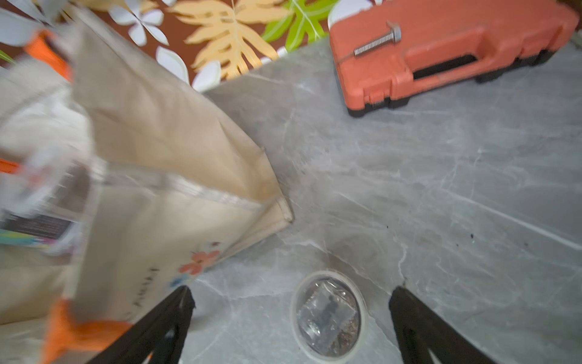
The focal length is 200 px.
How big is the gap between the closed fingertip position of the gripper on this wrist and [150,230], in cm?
10.7

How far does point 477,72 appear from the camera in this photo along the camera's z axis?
0.886ft

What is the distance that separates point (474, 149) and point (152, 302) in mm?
405

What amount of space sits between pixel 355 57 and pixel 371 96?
7.1cm

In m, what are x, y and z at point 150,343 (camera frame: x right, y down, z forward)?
(-0.047, 0.052, 0.069)

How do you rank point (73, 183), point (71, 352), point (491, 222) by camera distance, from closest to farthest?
point (71, 352)
point (73, 183)
point (491, 222)

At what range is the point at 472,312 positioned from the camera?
0.198 meters

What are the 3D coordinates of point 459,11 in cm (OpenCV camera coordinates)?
(24.3, -22.7, 29.1)

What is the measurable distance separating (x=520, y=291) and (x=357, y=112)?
0.860 feet

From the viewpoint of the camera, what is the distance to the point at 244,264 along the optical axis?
292 millimetres

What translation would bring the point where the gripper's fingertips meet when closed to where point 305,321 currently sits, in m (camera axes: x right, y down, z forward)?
(0.014, 0.068, 0.090)

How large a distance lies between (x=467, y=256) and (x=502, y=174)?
0.105 m

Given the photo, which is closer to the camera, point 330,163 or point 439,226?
point 439,226

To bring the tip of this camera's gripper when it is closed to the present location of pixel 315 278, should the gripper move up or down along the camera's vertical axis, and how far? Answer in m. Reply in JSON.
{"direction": "down", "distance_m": 0.036}

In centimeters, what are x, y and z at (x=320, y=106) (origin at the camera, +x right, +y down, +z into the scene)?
(5.7, -12.8, 37.6)

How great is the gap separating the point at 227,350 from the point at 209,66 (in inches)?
21.82

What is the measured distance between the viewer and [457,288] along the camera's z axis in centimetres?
21.0

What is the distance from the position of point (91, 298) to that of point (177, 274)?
100mm

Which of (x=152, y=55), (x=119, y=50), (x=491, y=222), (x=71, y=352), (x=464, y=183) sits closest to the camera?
(x=71, y=352)

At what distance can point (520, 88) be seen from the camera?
27.7 centimetres

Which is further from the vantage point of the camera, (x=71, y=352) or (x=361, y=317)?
(x=361, y=317)

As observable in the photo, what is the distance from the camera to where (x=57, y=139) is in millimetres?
245

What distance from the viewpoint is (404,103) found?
0.311 m

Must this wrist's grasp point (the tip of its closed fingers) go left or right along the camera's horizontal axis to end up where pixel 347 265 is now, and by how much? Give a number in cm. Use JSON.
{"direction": "right", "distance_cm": 7.0}

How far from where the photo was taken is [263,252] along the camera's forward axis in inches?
11.44

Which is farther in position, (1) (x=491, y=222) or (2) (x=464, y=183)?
(2) (x=464, y=183)

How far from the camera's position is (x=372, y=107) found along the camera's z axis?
32.2 cm
